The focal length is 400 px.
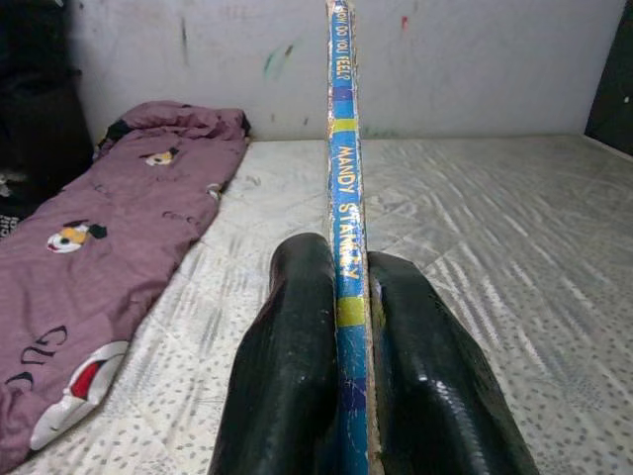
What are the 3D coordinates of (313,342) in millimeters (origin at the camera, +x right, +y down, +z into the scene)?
(-1, 16, 61)

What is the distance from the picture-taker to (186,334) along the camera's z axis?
0.631 metres

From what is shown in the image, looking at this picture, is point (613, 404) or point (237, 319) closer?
point (613, 404)

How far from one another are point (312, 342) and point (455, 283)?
0.713 metres

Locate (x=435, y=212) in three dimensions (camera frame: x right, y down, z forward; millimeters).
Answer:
(285, -58, 967)

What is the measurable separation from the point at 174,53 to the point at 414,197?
95.3 centimetres

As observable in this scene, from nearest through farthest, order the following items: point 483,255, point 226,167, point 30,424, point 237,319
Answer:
point 30,424, point 237,319, point 483,255, point 226,167

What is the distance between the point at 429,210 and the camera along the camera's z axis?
3.192ft

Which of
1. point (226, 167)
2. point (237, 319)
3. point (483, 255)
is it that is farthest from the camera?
point (226, 167)

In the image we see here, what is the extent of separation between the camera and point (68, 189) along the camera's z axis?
1063mm

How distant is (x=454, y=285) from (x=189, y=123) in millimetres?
1068

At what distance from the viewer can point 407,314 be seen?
6.8 cm

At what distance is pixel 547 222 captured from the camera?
0.920 metres

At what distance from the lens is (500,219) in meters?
0.935

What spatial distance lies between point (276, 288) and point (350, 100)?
7.0 cm

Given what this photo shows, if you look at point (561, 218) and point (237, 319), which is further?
point (561, 218)

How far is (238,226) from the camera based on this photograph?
92.9 centimetres

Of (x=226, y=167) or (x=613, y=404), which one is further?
(x=226, y=167)

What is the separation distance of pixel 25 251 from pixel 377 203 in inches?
30.69

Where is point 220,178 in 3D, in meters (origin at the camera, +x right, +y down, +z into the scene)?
(-0.268, -0.159, 1.108)

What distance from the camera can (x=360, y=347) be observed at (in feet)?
0.248

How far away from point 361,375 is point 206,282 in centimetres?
71.0

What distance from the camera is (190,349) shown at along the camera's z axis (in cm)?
60.4
